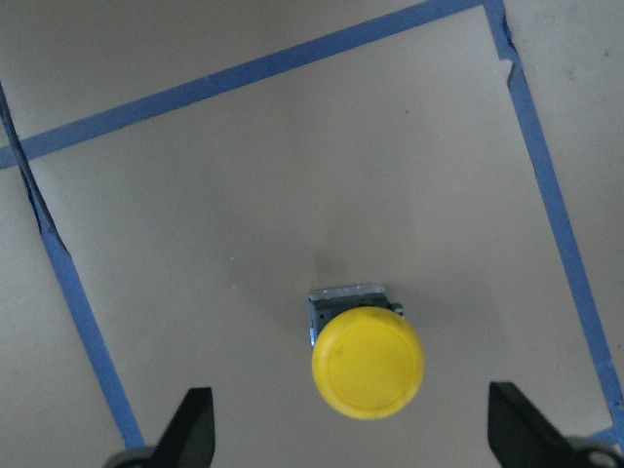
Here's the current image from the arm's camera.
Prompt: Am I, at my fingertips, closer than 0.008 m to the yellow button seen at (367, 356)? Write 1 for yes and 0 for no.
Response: 0

